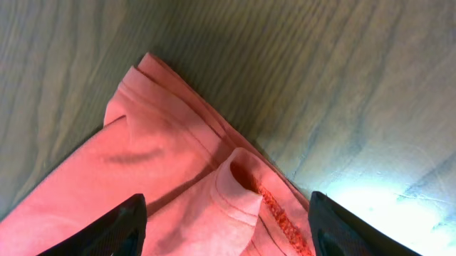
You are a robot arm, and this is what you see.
Before grasping the T-shirt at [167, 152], should you move the gripper right? Yes or no?

no

